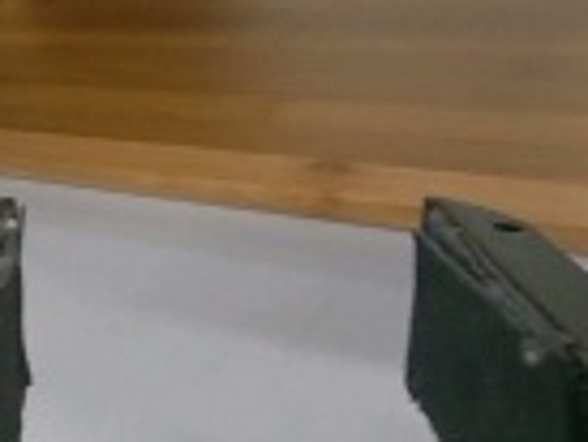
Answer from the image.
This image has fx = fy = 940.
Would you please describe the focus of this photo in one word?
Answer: Blurry
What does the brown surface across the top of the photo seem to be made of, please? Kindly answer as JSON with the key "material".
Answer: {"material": "wood"}
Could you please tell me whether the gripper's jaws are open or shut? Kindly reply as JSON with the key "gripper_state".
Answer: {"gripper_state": "open"}
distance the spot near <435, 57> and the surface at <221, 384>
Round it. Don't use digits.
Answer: eighteen centimetres
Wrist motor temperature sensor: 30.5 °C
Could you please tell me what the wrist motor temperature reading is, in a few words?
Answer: It is 30.5 °C.
